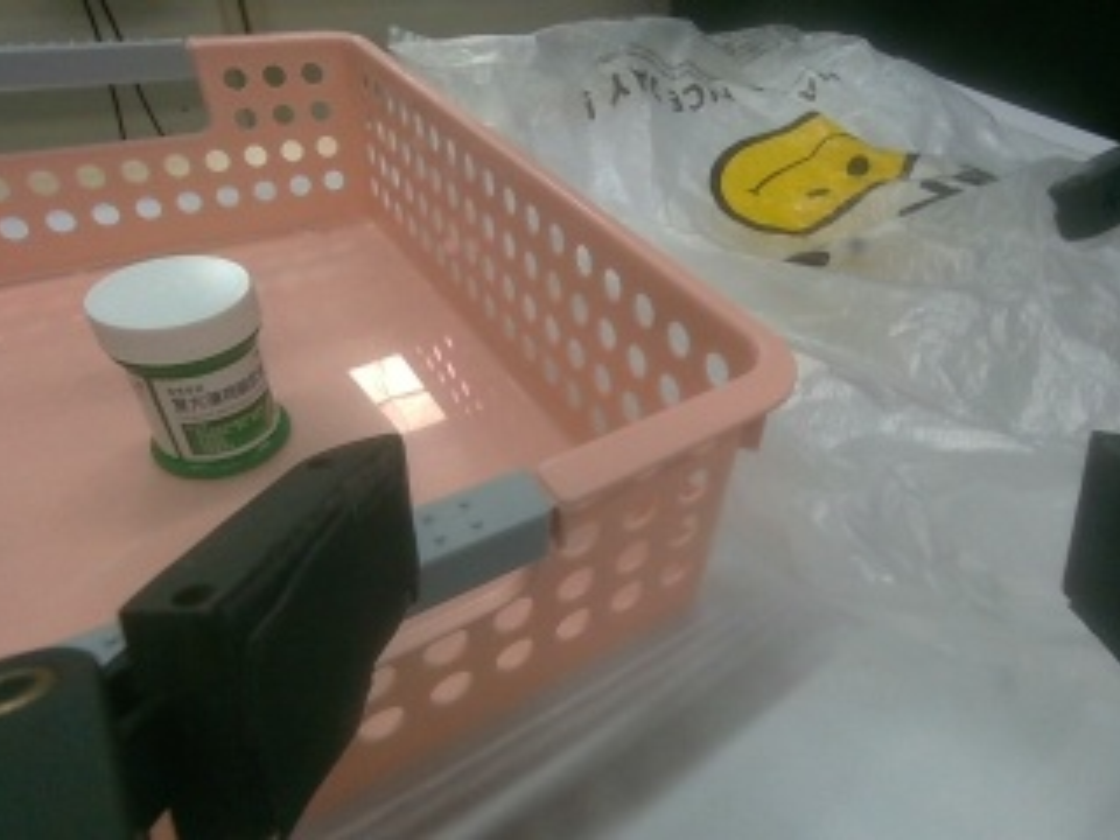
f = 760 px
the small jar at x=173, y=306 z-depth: 20 cm.
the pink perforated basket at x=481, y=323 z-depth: 29 cm.
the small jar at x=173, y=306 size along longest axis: 6 cm.
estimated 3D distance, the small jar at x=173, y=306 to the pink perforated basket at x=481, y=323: 11 cm.
